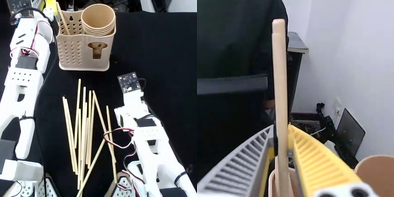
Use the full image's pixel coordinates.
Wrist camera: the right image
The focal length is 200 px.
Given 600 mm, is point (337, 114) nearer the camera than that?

Nope.

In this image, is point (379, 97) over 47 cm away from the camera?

Yep.

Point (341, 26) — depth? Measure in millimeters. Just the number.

1283

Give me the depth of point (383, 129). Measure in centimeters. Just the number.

92

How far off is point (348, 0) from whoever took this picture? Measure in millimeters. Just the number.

1227

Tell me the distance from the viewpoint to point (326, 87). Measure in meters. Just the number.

1.49

